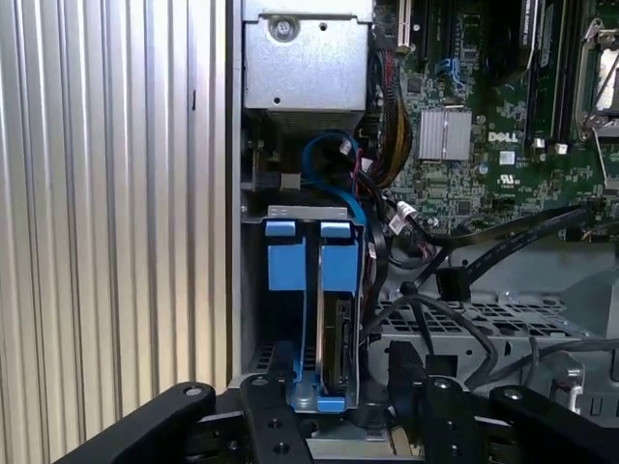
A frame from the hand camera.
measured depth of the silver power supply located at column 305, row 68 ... 0.193 m
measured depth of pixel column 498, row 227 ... 0.341 m
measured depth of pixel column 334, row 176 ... 0.281 m
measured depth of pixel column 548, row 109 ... 0.307 m
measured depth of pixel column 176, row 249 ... 0.373 m
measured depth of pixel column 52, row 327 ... 0.381 m
